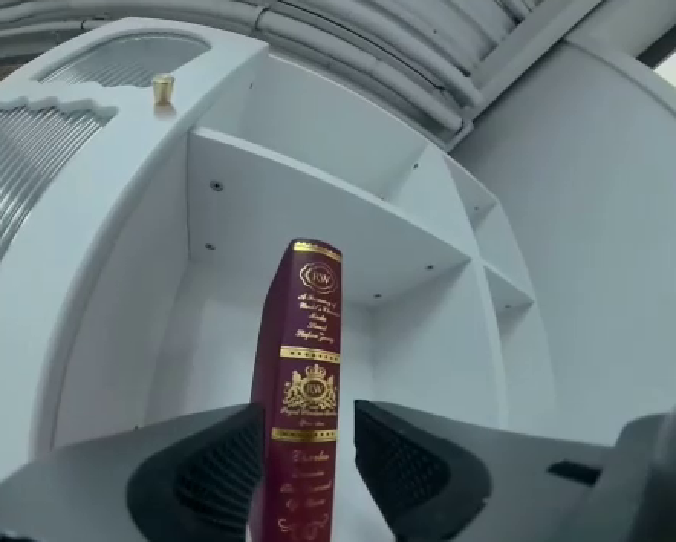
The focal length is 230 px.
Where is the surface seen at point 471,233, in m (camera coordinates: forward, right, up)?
(0.364, 0.224, 0.065)

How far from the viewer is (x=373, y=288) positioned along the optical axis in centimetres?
41.8

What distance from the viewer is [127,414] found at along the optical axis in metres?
0.151

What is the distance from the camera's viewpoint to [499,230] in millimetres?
575

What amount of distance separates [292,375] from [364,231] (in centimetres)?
20.6

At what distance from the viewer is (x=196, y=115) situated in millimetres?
169

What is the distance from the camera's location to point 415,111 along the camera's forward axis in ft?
3.225

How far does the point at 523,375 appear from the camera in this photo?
0.411 metres

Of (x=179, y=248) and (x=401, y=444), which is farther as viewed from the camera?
(x=179, y=248)

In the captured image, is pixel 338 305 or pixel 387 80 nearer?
pixel 338 305

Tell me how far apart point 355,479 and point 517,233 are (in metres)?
1.015

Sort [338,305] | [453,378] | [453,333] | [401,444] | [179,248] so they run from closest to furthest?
[401,444] → [338,305] → [179,248] → [453,378] → [453,333]

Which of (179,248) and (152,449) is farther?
(179,248)

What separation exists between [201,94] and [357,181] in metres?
0.446

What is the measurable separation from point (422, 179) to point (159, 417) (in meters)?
0.637

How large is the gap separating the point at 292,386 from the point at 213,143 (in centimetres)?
21.2

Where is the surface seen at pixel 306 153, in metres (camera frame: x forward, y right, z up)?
(0.512, -0.069, 0.275)

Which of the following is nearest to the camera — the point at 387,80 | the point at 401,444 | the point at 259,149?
the point at 401,444

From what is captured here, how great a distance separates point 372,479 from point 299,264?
13.5 centimetres

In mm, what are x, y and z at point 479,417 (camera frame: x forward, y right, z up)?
(237, 182, -178)

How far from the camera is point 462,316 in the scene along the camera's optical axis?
1.025 ft

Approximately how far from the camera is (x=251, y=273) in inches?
14.90

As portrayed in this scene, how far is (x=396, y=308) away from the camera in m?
0.439
